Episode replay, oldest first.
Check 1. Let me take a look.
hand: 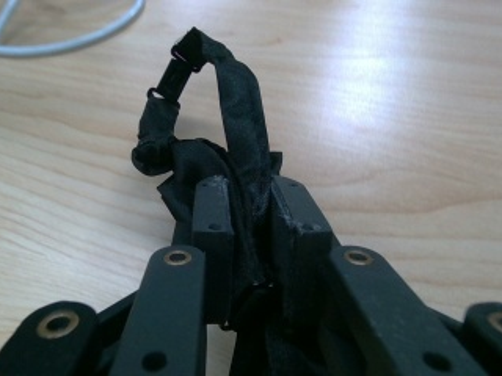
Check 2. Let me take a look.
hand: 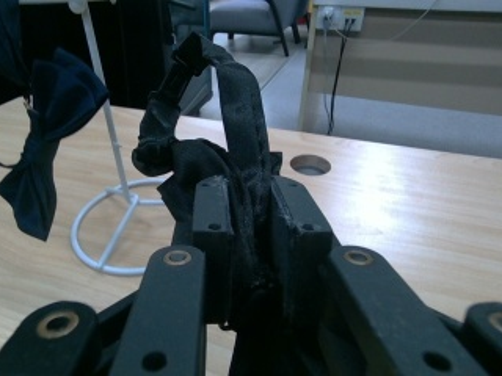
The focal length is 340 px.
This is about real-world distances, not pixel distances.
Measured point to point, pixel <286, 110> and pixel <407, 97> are 81 centimeters apart.
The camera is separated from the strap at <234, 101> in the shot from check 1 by 11 centimeters.
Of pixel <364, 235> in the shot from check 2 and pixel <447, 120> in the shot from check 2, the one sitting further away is pixel <447, 120> in the shot from check 2.
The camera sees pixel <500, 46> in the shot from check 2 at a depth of 125 centimeters.
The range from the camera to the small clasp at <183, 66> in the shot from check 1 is 15 centimeters.
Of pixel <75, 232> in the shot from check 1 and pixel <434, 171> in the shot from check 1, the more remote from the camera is pixel <434, 171> in the shot from check 1.
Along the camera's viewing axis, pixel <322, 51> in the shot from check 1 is 22 centimeters out.
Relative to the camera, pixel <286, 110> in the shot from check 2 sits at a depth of 212 centimeters.
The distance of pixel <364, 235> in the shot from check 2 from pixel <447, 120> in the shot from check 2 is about 203 centimeters.
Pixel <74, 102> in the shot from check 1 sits 18 centimeters from the camera.
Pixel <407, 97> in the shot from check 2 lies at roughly 143 centimeters from the camera.
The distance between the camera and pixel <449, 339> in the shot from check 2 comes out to 5 centimeters.
